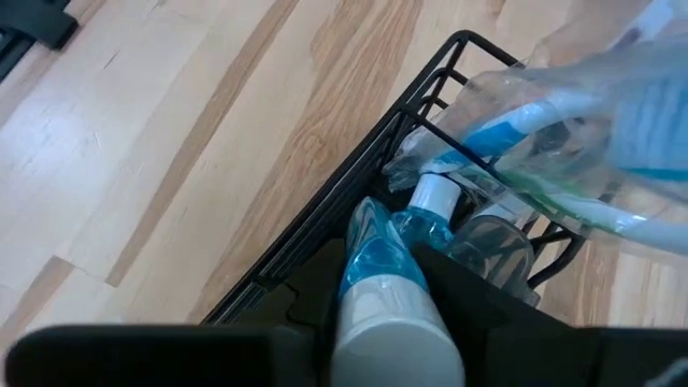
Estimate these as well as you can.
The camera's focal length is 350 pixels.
From this vantage point, how far off is the blue tube at <383, 268>?
A. 3.5 centimetres B. 7.7 centimetres
=> B
The spot at <361, 306> further away than the spot at <664, 325>?
A. No B. Yes
=> A
More than 9 centimetres between the camera and the spot at <218, 211>?
A. No B. Yes
=> B
Need depth of the spot at <86, 144> from the camera.
A. 7.5 centimetres B. 15.2 centimetres C. 10.6 centimetres D. 21.7 centimetres
=> D
